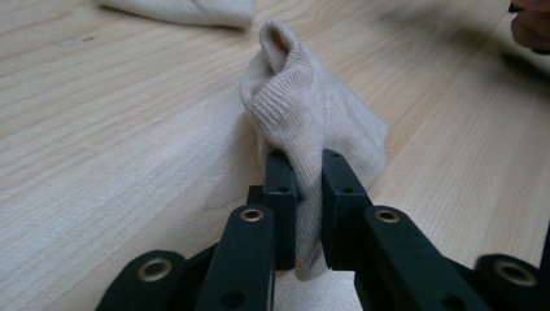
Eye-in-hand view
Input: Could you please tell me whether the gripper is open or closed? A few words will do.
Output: Closed on an item
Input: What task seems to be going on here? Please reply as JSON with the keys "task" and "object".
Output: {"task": "picking up or handling a piece of fabric", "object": "beige knit fabric item, possibly a sock"}
Input: the beige sock at 304,110 further than 200 mm from cam
Write 1 for yes and 0 for no.
Output: 0
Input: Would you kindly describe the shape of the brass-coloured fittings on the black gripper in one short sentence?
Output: They are round, like small rings.
Input: Tell me the distance from the viewpoint to point 431,96.
Output: 193 mm
